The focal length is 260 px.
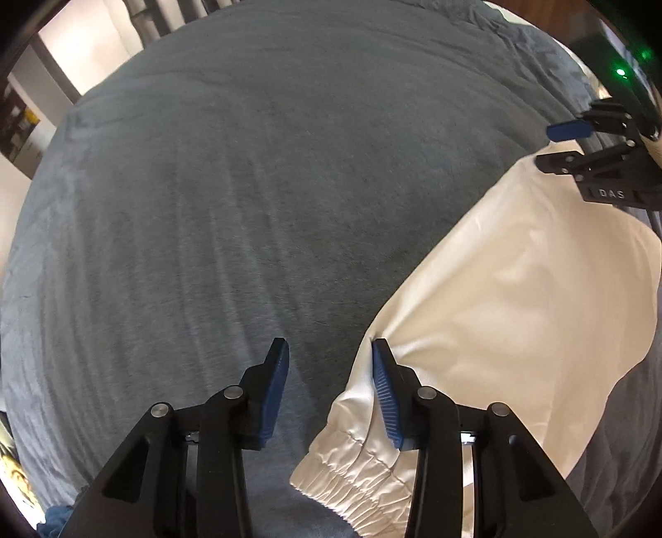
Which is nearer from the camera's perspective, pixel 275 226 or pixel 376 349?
pixel 376 349

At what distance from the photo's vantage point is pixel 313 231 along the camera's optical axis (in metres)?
0.15

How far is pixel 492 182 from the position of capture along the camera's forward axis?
0.502 ft

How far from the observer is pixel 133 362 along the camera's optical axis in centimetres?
13.1

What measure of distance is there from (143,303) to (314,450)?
143mm

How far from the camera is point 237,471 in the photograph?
0.05 metres

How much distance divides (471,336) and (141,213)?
0.25 metres

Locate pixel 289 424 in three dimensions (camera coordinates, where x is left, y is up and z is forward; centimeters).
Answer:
(2.0, -7.4, 11.7)

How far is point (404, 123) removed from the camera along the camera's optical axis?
17.3 centimetres

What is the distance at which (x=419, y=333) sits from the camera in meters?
0.12

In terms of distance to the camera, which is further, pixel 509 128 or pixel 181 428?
pixel 509 128

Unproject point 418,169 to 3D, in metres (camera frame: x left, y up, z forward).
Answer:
(-0.063, 0.077, 0.157)

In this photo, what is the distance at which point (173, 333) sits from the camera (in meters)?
0.14

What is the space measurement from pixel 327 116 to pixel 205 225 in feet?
0.42

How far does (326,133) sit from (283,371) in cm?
16.6

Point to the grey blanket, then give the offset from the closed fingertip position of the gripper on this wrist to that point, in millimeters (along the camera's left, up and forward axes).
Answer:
[248, 186], offset (54, 100, 30)

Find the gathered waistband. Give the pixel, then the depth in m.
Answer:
(351, 484), 0.098 m

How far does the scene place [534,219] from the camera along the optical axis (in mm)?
139

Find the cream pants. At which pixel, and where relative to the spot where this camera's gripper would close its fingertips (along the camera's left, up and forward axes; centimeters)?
(517, 298), offset (-11.7, 2.4, -0.5)

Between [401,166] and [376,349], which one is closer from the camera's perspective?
[376,349]
